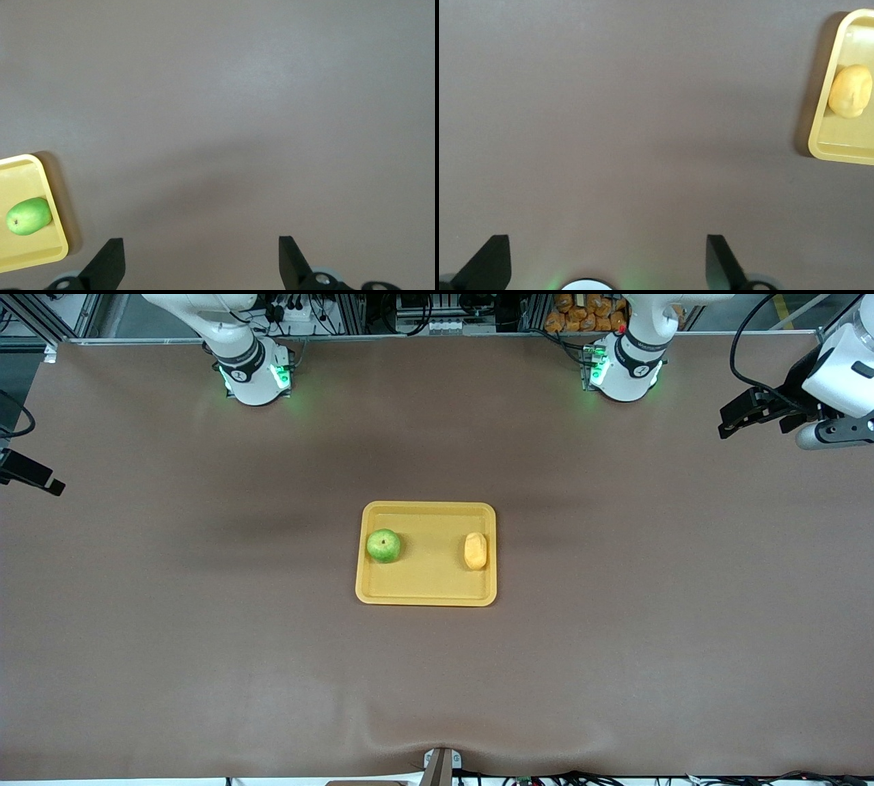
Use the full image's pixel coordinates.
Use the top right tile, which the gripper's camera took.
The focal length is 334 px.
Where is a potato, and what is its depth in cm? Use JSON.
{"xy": [851, 89], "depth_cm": 55.7}
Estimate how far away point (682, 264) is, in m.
0.687
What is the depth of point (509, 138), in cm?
63.4
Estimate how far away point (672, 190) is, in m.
0.648
